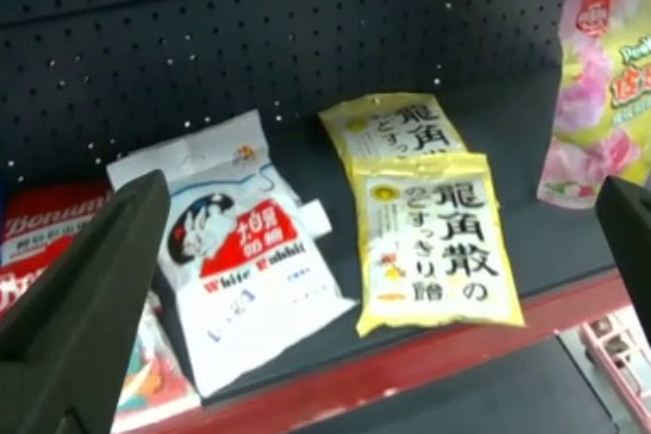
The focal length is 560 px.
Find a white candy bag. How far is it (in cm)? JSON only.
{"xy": [246, 270], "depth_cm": 43.8}
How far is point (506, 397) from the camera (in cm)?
79.5
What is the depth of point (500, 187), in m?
0.548
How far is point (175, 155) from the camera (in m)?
0.487
